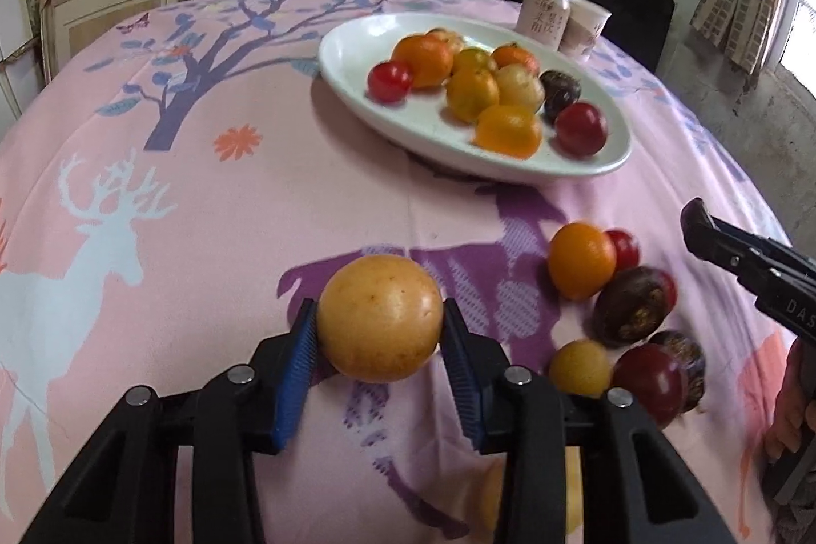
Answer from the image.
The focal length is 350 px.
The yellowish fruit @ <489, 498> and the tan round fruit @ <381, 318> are 73 mm apart.
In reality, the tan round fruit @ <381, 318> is 40 mm wide.
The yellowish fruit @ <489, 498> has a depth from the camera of 84 mm.
